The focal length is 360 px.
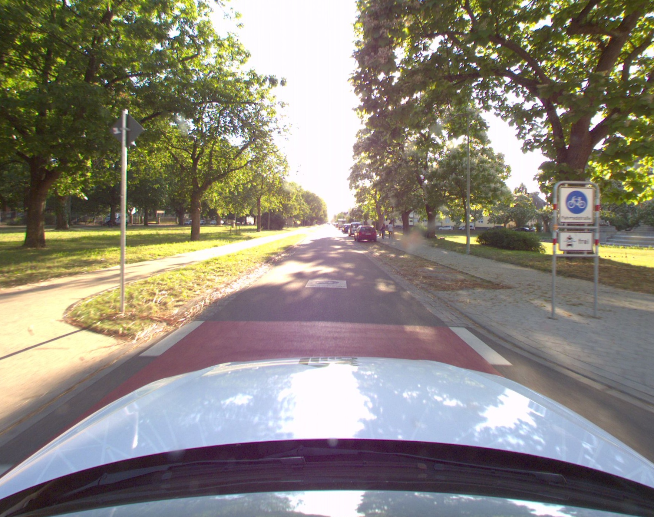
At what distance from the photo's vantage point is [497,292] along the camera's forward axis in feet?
26.6

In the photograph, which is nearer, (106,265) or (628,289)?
(628,289)

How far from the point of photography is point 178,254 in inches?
567

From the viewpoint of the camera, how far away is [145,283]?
795cm

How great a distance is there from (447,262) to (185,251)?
11.1 m

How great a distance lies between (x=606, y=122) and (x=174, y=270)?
12327 millimetres

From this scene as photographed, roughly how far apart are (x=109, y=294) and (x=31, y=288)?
1578mm

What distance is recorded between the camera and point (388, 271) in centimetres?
1241

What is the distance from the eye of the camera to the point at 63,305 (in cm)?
586

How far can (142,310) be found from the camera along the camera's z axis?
5.83 metres

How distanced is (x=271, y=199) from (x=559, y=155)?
35439 mm

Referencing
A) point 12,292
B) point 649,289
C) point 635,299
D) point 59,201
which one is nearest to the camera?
point 12,292

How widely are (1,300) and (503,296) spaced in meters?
9.17

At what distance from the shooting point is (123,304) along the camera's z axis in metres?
6.18

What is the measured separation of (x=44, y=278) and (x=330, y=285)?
20.8 ft

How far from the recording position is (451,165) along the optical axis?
21.5 meters

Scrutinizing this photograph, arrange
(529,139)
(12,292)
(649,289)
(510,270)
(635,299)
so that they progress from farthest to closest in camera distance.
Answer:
(529,139) > (510,270) > (649,289) > (635,299) > (12,292)

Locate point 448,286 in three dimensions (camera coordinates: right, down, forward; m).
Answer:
(3.00, 0.64, 9.02)

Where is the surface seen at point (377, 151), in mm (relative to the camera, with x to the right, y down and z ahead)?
(3903, -8190, 27245)

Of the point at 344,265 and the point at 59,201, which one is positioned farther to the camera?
the point at 59,201

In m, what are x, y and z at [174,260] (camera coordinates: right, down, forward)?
(-5.13, 0.05, 12.14)

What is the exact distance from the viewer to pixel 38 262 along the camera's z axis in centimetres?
990

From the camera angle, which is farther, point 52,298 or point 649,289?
point 649,289
